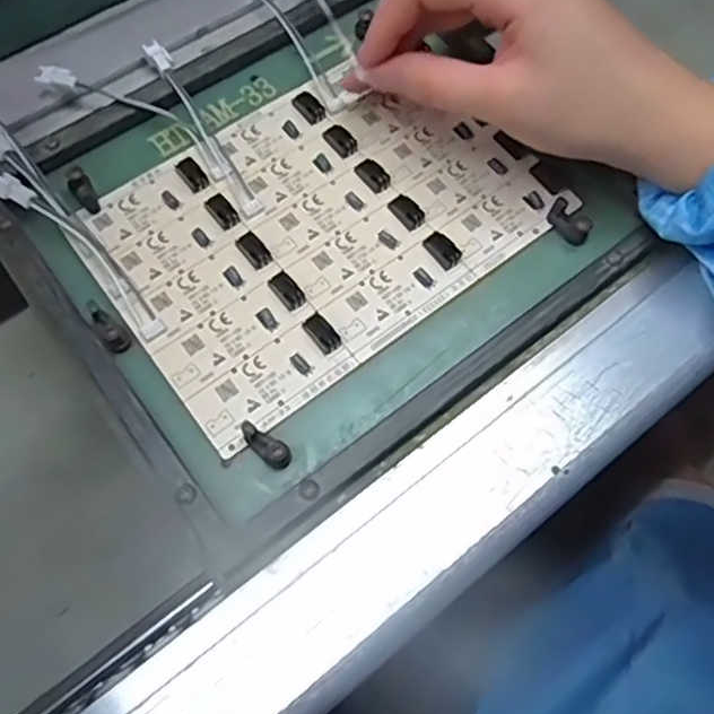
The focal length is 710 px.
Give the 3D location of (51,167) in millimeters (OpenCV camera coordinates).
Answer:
(-132, -82, 302)

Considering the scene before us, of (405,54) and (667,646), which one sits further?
(667,646)

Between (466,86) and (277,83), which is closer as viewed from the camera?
(466,86)

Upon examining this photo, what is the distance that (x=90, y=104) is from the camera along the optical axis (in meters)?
0.328

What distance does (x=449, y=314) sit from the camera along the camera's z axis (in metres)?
0.300

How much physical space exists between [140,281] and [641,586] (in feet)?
1.330

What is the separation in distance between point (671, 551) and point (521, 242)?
0.340 meters

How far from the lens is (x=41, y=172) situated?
0.985ft

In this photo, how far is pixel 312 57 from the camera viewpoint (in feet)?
1.099

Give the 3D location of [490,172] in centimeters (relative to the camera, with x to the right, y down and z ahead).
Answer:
(6.2, -8.5, 32.5)

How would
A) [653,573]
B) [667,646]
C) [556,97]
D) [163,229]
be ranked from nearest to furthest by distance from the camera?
[556,97] → [163,229] → [667,646] → [653,573]

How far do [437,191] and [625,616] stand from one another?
33.0 centimetres

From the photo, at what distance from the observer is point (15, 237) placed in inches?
11.45

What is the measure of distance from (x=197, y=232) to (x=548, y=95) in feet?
0.505

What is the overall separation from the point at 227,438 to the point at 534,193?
0.174 metres

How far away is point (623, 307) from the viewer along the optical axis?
300mm

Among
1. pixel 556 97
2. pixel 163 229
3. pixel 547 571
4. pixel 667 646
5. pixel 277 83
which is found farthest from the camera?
pixel 547 571

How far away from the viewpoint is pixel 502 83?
0.885 ft

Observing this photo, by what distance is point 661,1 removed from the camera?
507 millimetres

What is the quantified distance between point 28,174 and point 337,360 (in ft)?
0.506

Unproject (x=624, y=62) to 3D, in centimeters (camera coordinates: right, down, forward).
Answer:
(10.0, -11.0, 26.2)

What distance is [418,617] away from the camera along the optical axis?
24.7cm

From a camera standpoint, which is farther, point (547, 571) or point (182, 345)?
point (547, 571)
